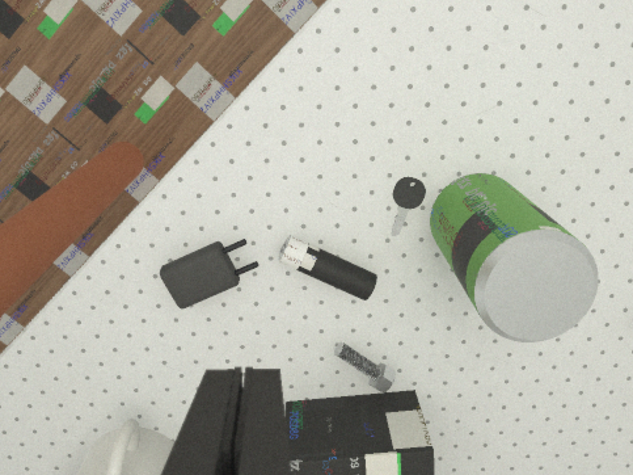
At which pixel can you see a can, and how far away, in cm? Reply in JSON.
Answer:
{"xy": [513, 259], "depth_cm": 31.1}

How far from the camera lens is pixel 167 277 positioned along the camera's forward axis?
0.423m

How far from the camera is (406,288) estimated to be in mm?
451

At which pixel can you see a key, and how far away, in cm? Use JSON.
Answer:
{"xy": [406, 200], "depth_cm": 42.3}

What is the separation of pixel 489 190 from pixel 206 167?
0.623ft

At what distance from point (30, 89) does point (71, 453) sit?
103.9cm

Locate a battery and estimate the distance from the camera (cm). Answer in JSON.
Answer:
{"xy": [328, 268], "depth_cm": 42.1}

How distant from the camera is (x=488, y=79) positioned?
1.304ft

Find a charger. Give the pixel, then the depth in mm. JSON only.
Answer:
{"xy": [202, 273], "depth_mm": 423}

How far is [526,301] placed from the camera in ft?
1.049

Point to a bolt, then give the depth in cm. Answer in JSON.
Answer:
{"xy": [367, 368], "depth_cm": 45.9}

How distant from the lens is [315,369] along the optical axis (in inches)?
18.65

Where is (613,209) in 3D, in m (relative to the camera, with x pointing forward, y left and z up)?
(0.433, -0.214, 0.021)

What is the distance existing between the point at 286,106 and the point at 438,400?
26.3 cm

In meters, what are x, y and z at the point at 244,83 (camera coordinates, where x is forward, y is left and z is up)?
(1.307, 0.159, 0.341)

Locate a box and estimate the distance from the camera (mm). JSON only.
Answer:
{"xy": [361, 461], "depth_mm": 418}

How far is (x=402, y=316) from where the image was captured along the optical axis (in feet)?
1.507

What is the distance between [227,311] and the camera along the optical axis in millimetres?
453

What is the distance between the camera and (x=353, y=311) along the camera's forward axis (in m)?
0.457
